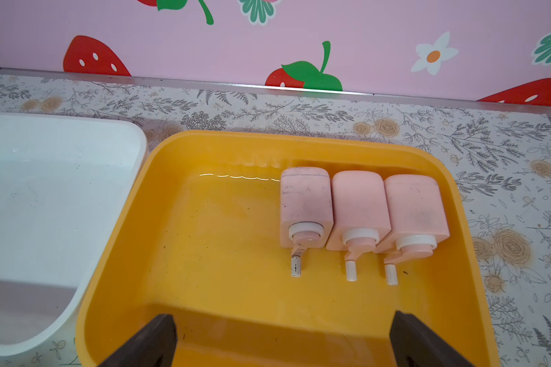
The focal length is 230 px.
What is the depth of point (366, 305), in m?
0.261
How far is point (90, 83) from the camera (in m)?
0.453
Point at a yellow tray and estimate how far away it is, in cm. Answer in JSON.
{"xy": [284, 341], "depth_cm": 25.0}
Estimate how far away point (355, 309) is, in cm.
26.0
